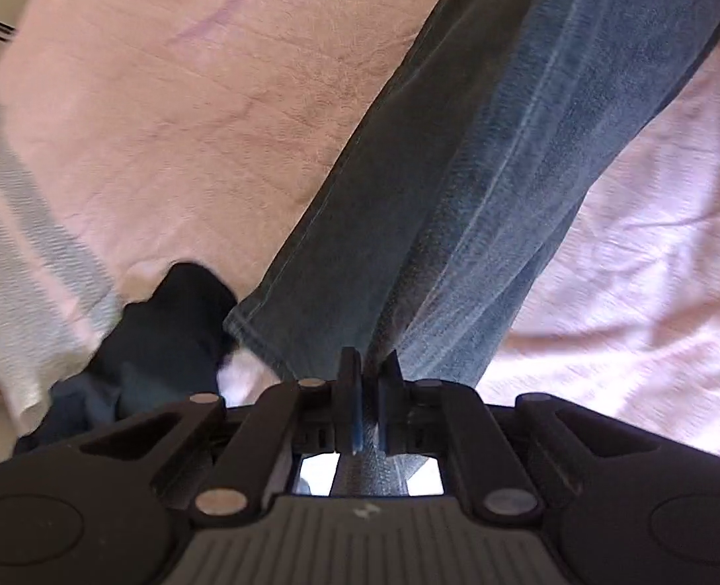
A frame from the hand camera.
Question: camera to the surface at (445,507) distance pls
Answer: About 2.5 inches

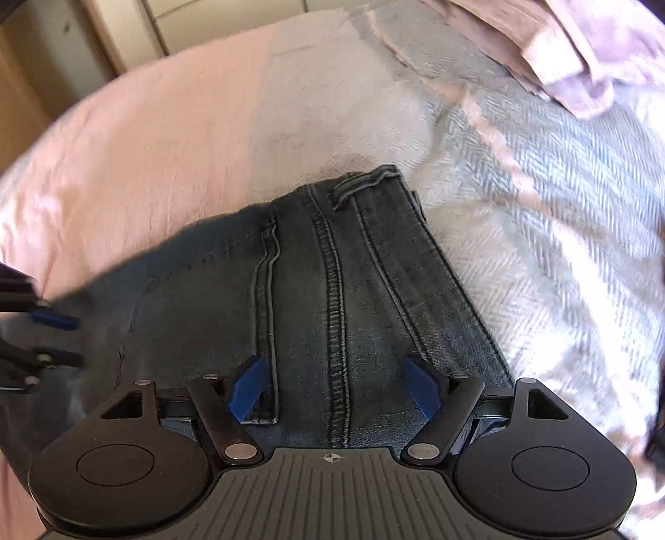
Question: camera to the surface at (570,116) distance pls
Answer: About 10.5 inches

